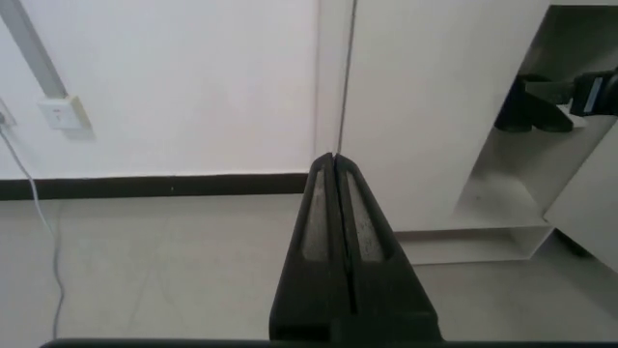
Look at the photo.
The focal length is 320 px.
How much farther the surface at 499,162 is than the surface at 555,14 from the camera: 158 mm.
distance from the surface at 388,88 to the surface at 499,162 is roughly 481 mm
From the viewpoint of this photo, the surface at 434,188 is 506 mm away.
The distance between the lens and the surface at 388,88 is 383 mm.
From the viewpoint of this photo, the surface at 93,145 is 651 mm away.
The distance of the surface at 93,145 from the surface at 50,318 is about 335 mm.
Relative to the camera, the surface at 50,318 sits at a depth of 552 mm.
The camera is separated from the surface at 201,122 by 642 mm.
